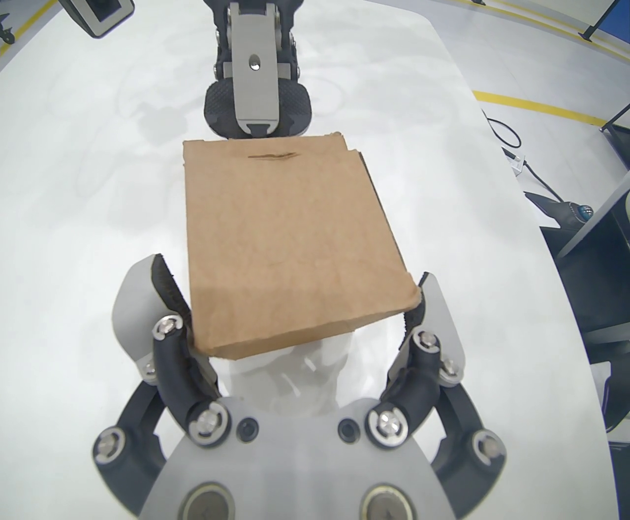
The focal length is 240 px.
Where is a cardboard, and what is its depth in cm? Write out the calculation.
Pixel: (294, 257)
Edges: (188, 251), (394, 240)
Span in the image = √((394 - 188)² + (251 - 240)²) = 206 px
Physical span ≈ 8.3 cm
Depth = focal length · physical span / span in the image = 240 · 8.3 / 206 = 9.7 cm
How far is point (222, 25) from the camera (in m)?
0.10
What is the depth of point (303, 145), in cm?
11.9
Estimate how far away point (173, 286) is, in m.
0.09
